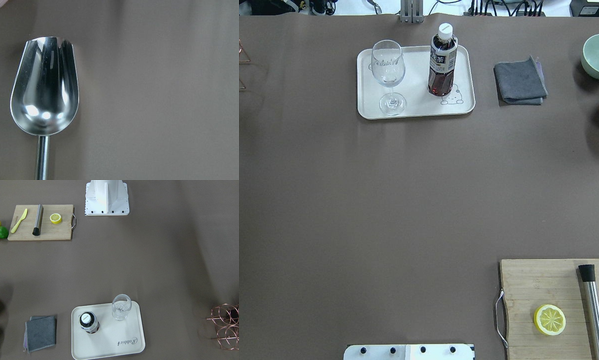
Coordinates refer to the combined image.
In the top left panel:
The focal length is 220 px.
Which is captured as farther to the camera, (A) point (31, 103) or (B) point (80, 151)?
(B) point (80, 151)

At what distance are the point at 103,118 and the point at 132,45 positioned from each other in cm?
12.3

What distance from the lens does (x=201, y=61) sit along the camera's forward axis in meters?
0.35

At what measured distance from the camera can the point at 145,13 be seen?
341 mm

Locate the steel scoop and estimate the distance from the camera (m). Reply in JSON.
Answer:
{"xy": [45, 90], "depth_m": 0.322}

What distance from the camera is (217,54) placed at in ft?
1.14

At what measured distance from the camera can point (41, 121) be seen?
319 mm

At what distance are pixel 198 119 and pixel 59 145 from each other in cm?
22.4

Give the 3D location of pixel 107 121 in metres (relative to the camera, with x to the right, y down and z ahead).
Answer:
(-0.018, 0.050, 0.357)

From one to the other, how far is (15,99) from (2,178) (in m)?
0.14

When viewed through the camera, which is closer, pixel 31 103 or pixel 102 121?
pixel 31 103

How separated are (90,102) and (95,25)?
11.9cm

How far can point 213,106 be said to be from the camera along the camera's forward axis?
35.7cm

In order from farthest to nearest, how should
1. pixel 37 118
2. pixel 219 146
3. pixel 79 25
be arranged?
pixel 219 146
pixel 79 25
pixel 37 118

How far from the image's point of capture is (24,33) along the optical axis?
341 millimetres

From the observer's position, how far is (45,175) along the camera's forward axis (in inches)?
12.70

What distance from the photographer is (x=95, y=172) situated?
365mm

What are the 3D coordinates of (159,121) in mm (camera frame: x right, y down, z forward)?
(64, 50, 358)
